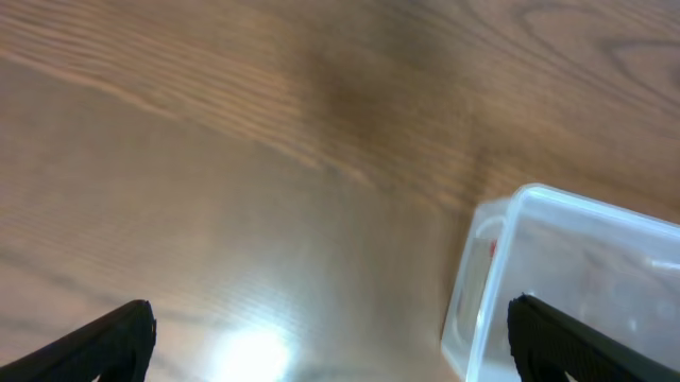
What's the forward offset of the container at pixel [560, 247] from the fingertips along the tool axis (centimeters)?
roughly 24.1 cm
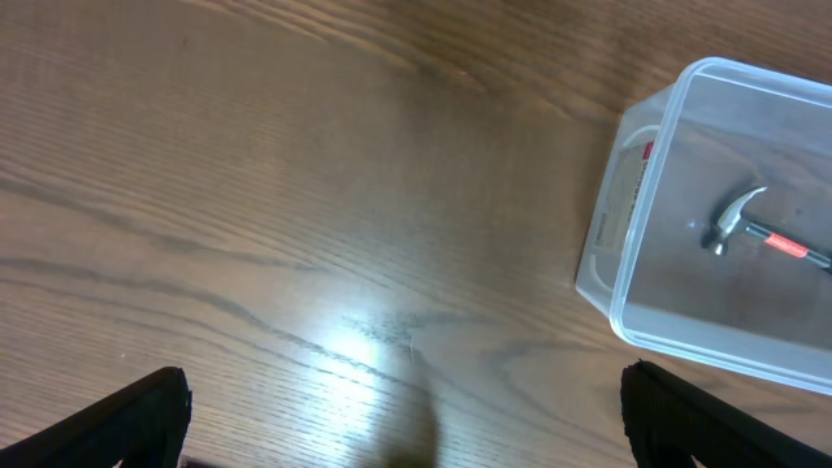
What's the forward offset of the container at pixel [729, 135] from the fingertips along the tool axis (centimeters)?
roughly 28.4 cm
